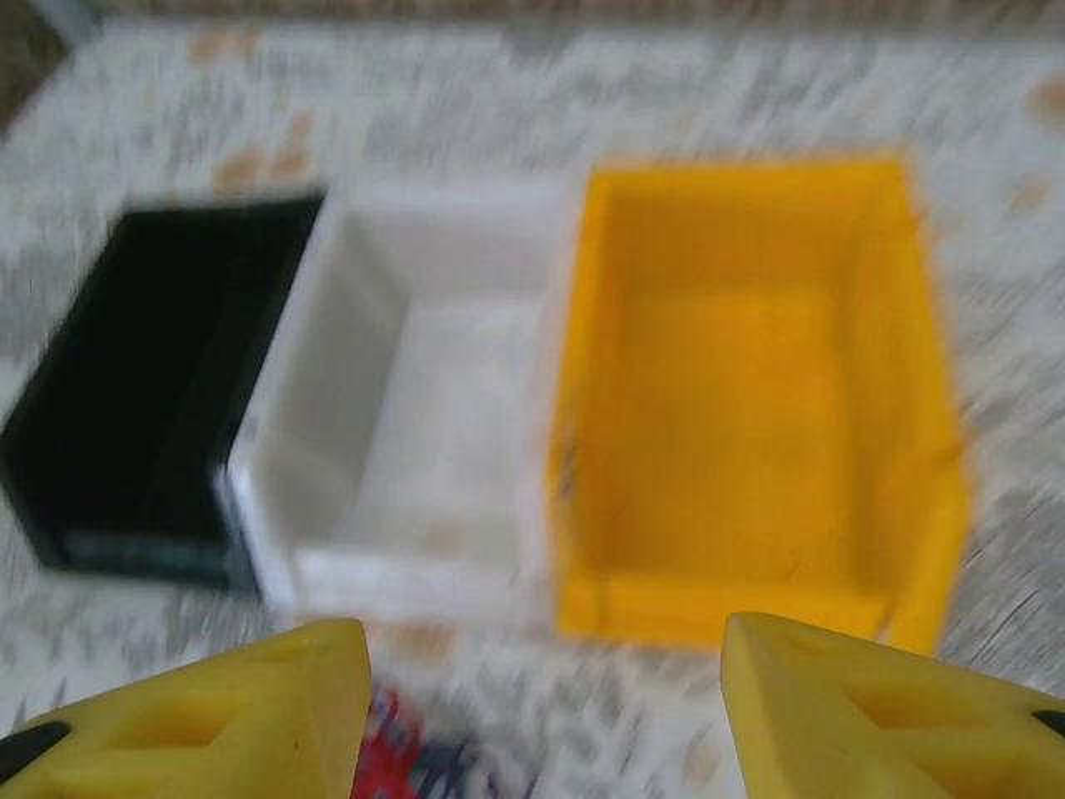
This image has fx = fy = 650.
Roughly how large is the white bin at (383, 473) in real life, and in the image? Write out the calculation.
Actual size ≈ 18.3 cm
Edges: (380, 616), (411, 186)
Size in the image = √((411 − 380)² + (616 − 186)²) = 431 px
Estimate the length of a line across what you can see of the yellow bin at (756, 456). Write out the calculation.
Actual size ≈ 12.1 cm
Edges: (558, 405), (952, 405)
Size in the image = 952 − 558 = 394 px
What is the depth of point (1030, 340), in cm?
27.5
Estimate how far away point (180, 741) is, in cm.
7.1
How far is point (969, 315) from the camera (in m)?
0.286
